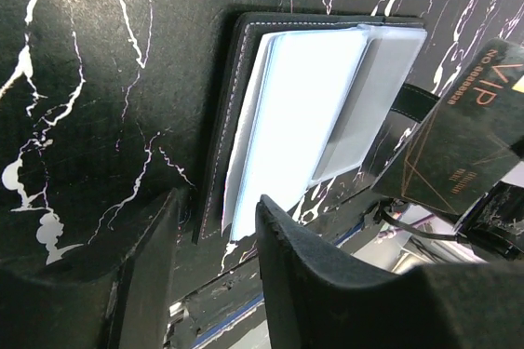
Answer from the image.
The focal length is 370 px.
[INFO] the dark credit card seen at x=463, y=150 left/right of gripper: Right.
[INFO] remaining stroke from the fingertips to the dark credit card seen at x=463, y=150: 3 cm.
